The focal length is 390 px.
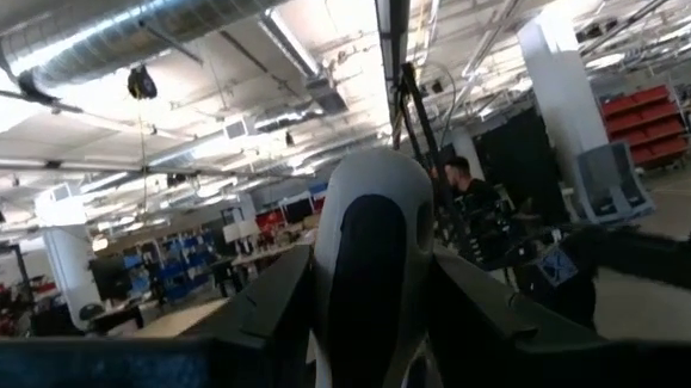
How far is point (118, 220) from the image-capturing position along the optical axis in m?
5.24

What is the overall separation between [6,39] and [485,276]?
134.44 inches

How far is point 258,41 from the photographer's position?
3.90 m

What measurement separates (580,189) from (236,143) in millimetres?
4362

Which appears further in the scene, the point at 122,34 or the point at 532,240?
the point at 122,34

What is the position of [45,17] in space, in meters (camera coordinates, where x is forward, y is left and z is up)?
(2.401, 1.918, 1.131)

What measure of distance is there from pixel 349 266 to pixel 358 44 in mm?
4777

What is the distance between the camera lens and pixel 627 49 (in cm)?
562.8

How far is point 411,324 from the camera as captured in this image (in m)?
0.09

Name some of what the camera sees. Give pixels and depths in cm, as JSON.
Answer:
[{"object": "white-and-black handle", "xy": [371, 252], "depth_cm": 8.1}]

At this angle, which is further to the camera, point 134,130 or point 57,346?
point 134,130

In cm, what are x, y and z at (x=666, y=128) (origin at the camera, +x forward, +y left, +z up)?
(548.4, -449.5, 91.9)

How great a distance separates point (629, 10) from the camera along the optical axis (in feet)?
17.34

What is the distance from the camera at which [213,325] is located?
6.1cm

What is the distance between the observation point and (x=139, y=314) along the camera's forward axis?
3.77 m

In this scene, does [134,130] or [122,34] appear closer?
[122,34]

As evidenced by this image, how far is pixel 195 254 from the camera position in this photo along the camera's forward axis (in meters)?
5.31

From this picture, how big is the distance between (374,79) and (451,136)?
1588 mm
